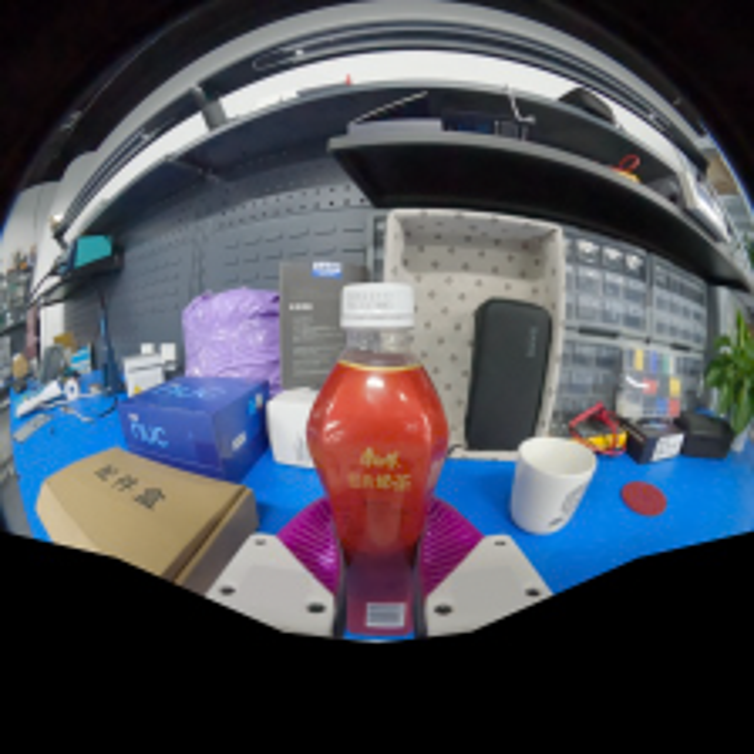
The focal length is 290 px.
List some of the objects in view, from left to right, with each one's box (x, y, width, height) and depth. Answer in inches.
- blue NUC box: [118, 377, 151, 104], 11.3 in
- purple plastic bag: [182, 286, 97, 111], 17.7 in
- gray box: [279, 259, 88, 131], 17.2 in
- beige pegboard box: [384, 209, 182, 252], 16.7 in
- black hard case: [465, 300, 87, 151], 14.5 in
- white mug: [512, 438, 84, 97], 8.3 in
- gray box: [562, 226, 88, 111], 15.4 in

